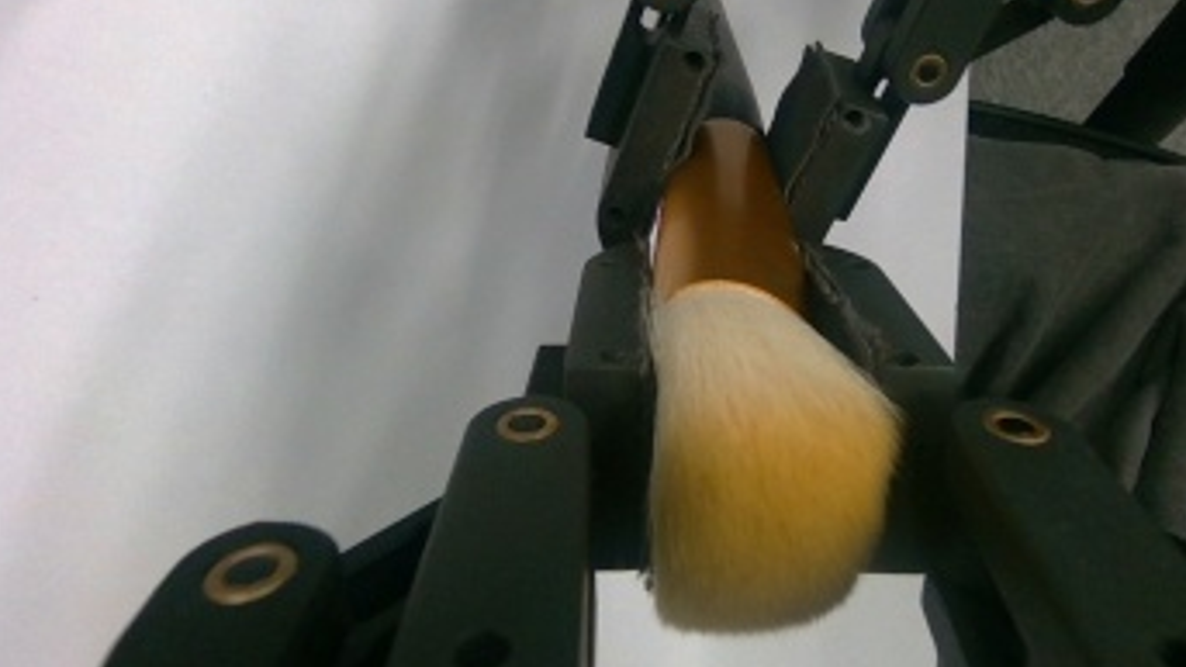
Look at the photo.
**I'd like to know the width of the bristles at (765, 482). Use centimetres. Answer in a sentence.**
The bristles at (765, 482) has a width of 2.2 cm.

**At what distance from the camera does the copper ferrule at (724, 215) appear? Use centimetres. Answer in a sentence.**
In camera coordinates, the copper ferrule at (724, 215) has a depth of 9.4 cm.

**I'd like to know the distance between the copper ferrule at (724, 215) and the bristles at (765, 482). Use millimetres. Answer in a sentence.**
The bristles at (765, 482) lies at a distance from the copper ferrule at (724, 215) of about 37 mm.

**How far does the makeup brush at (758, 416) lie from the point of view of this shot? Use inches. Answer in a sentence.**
The camera sees the makeup brush at (758, 416) at a depth of 2.7 in.

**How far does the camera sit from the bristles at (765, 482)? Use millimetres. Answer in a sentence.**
Along the camera's viewing axis, the bristles at (765, 482) is 66 mm out.

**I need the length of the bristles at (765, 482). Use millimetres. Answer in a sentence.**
Based on the photo, the length of the bristles at (765, 482) is estimated at 32 mm.

